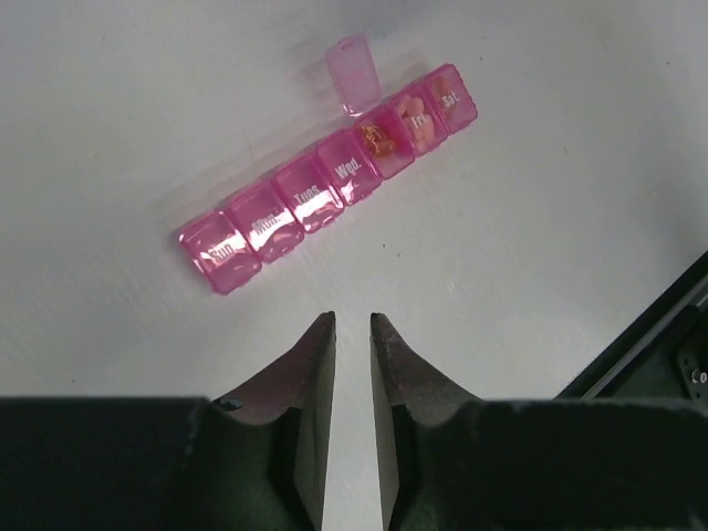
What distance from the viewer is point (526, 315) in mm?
330

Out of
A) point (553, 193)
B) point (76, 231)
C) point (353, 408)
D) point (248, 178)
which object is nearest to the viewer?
point (76, 231)

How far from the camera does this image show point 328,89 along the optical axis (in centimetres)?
26.1

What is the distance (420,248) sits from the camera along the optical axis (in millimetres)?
291

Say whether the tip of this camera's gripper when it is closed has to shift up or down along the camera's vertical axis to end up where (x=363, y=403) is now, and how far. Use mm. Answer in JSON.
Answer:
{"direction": "down", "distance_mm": 66}

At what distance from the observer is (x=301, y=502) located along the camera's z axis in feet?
0.22

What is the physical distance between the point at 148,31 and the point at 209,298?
141 mm

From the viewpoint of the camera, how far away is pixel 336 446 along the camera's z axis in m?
0.27

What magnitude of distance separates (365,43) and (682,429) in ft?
0.93

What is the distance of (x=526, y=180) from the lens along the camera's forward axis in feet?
1.07

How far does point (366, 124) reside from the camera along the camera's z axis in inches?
9.84

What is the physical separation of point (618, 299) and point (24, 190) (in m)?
0.42

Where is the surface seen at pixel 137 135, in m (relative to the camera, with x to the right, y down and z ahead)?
(-0.112, -0.070, 0.220)

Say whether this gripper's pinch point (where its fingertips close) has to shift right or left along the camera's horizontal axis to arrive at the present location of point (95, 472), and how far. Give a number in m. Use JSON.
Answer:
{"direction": "left", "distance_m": 0.017}

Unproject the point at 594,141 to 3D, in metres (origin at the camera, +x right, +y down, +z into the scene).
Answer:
(0.196, -0.108, 0.355)

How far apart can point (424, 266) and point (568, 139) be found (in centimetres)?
16.7

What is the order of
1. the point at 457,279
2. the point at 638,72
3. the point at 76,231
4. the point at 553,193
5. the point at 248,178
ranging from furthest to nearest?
the point at 638,72, the point at 553,193, the point at 457,279, the point at 248,178, the point at 76,231

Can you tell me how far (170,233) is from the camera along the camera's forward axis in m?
0.23

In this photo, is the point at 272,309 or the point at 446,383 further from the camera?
the point at 272,309

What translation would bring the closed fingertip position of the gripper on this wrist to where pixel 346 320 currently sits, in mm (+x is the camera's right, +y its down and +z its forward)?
(-5, 13, 121)

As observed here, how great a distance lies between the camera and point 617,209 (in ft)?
1.21

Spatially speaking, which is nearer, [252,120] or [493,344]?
[252,120]

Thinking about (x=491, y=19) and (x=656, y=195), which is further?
(x=656, y=195)

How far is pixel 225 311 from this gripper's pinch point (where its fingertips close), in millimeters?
116

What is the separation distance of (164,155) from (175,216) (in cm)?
3.2

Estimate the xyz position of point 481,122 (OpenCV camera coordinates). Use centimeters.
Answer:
(8.9, -10.7, 30.8)

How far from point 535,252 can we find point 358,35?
20.0 centimetres
